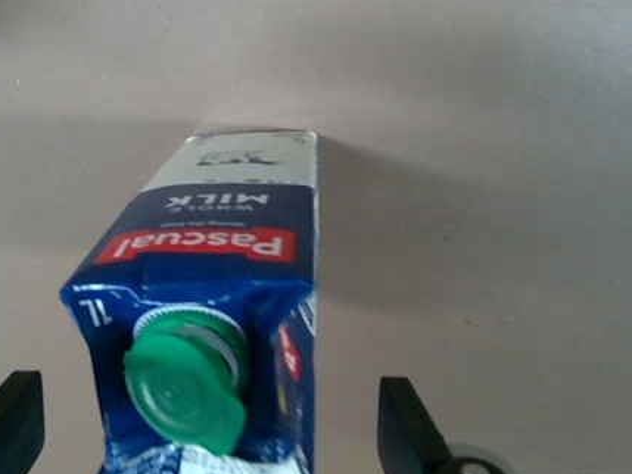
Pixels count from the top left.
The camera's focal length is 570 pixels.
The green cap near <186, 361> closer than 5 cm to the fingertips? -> yes
